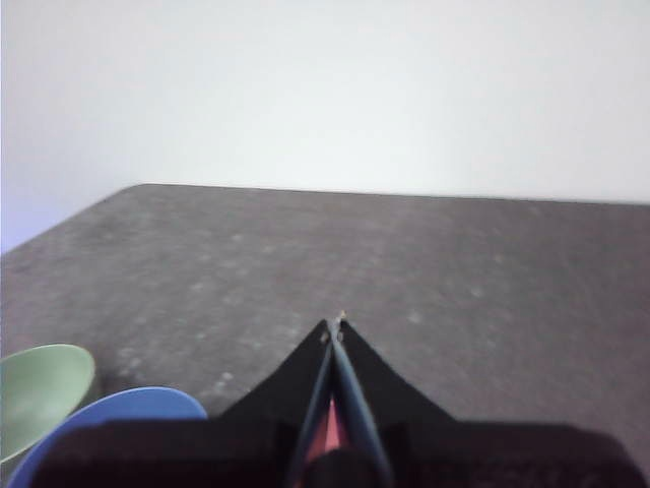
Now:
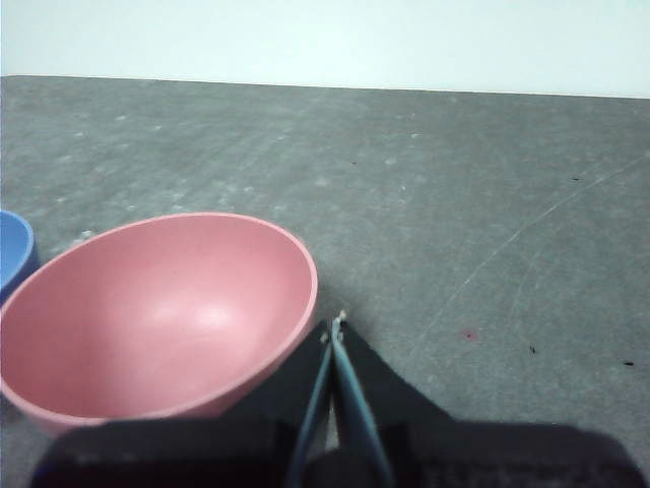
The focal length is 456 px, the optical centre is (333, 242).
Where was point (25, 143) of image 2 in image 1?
[164, 268]
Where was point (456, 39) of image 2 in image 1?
[535, 154]
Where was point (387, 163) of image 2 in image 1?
[474, 294]
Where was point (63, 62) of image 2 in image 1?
[183, 174]
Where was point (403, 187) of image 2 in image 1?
[491, 326]
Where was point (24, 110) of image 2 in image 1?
[157, 228]
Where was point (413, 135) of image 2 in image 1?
[497, 259]
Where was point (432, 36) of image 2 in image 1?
[510, 151]
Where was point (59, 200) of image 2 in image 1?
[200, 337]
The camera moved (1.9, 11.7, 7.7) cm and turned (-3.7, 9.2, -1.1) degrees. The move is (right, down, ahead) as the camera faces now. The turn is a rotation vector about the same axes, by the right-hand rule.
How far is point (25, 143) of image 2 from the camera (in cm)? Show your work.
In image 1: (164, 268)
Lens distortion: small
Corrected for the turn = (164, 268) rotated by (3.7, -9.2, 1.1) degrees = (75, 235)
Parallax in y = 235 - 143 = 92 px
Pixels from centre = 235 - 242 = -7 px
Depth = (focal length × move down - pixels from centre × move ahead) / parallax = (456 × 11.7 - (-7) × 7.7) / 92 = (5335.2 - (-53.9)) / 92 = 5389.1 / 92 = 58.6 cm
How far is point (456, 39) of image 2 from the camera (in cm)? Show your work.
In image 1: (535, 154)
Lens distortion: small
Corrected for the turn = (535, 154) rotated by (3.7, -9.2, 1.1) degrees = (456, 132)
Parallax in y = 132 - 39 = 93 px
Pixels from centre = 132 - 242 = -110 px
Depth = (focal length × move down - pixels from centre × move ahead) / parallax = (456 × 11.7 - (-110) × 7.7) / 93 = (5335.2 - (-847)) / 93 = 6182.2 / 93 = 66.5 cm
